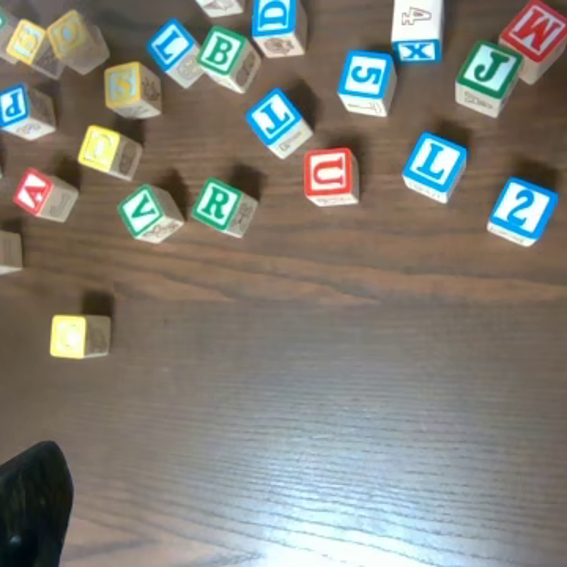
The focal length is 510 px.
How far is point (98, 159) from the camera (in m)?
0.38
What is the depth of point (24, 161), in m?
0.43
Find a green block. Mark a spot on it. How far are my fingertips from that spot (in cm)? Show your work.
Where the fingertips would meet: pixel (308, 469), depth ≈ 9.5 cm
Green block: pixel (489, 73), depth ≈ 30.4 cm
Forward = object depth − fingertip depth = 30.4 − 9.5 = 20.9 cm
Right of the fingertips ≈ 10.7 cm
Down from the fingertips ≈ -15.9 cm
Total distance = √(forward² + right² + down²) = √(20.9² + 10.7² + (-15.9)²) = 28.4 cm
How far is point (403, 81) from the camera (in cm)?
34.9
